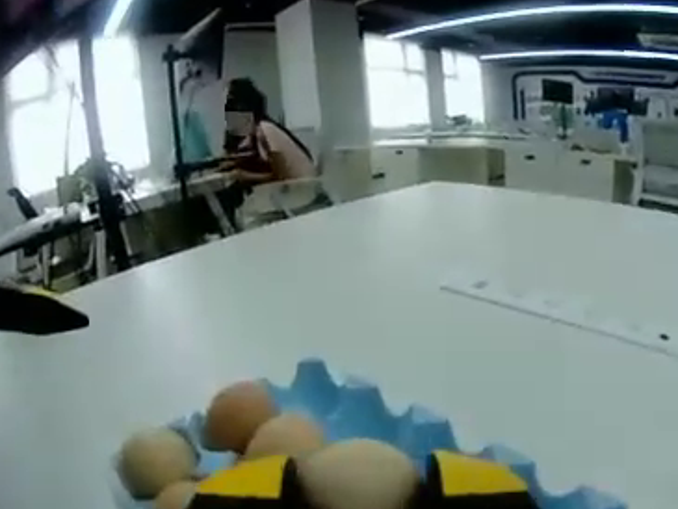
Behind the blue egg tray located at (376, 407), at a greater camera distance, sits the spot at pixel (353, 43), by 394.4 cm.
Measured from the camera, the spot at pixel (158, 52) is 387.3 cm away.
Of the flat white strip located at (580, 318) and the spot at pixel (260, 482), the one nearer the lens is the spot at pixel (260, 482).
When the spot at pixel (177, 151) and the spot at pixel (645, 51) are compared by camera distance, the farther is the spot at pixel (645, 51).
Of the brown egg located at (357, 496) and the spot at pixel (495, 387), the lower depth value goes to the brown egg located at (357, 496).
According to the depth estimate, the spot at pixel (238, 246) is 64.9 cm from the camera.
